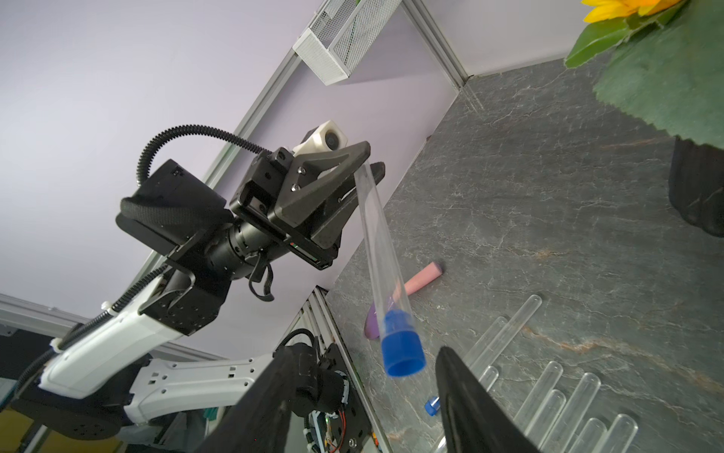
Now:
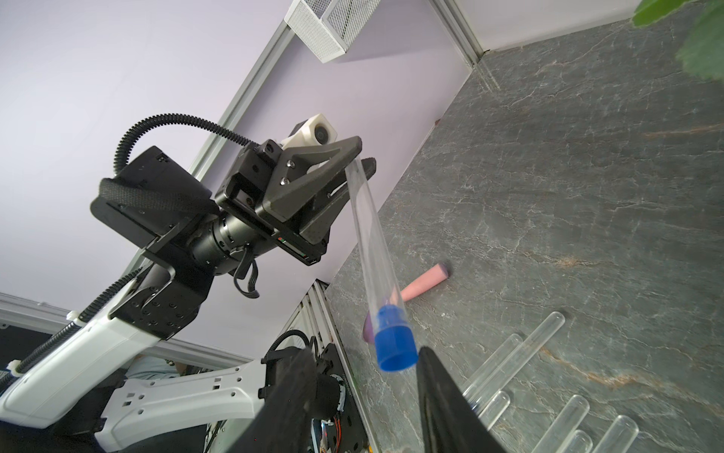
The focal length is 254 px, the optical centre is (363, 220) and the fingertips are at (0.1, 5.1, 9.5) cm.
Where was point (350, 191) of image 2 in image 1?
[358, 196]
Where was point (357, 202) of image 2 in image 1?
[365, 207]
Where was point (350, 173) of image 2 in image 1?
[359, 178]
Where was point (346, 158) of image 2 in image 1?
[355, 163]
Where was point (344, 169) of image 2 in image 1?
[353, 174]
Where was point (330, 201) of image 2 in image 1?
[340, 206]
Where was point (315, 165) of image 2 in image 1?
[325, 171]
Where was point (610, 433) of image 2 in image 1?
[578, 388]
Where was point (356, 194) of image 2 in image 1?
[365, 198]
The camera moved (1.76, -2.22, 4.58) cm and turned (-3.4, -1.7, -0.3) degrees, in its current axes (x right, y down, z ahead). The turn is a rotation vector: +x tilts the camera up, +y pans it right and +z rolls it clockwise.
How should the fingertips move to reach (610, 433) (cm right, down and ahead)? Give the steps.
Match in image 1: (578, 388)
Lens distortion: small
Corrected for the turn = (578, 388) rotated by (3.4, 1.7, 0.3) degrees = (582, 372)
Parallax in y = 372 - 433 = -61 px
Pixels from centre = 372 - 220 = 152 px
Depth = (focal length * move down - pixels from centre * move ahead) / parallax = (254 * (-2.22) - 152 * 4.58) / (-61) = (-563.88 - 696.16) / (-61) = -1260.04 / (-61) = 20.7 cm
Right of the camera: about 20.2 cm
Down from the camera: about 16.2 cm
Offset = (right, down, depth) - fingertips = (20.2, 16.2, 20.7) - (0.1, 5.1, 9.5) = (20.1, 11.1, 11.2) cm
Between the fingers? no
